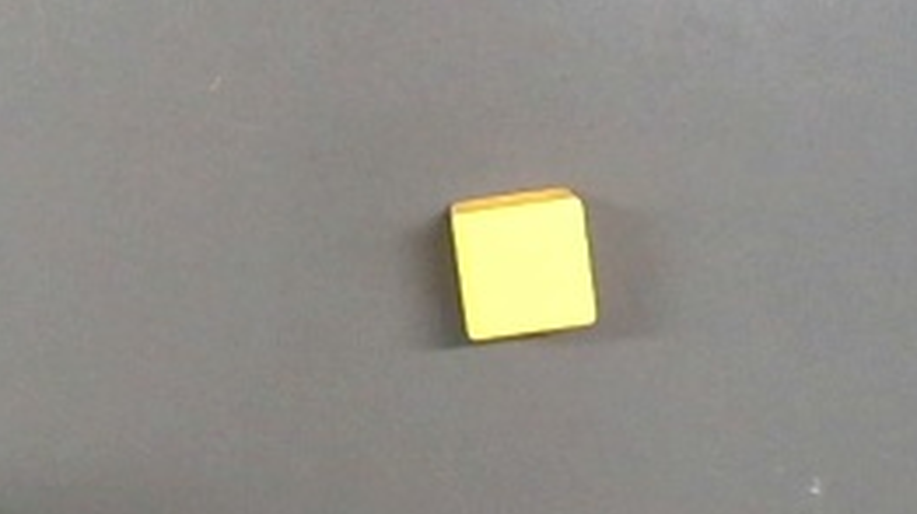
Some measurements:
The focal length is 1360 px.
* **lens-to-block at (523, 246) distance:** 52 cm
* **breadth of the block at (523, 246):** 5 cm
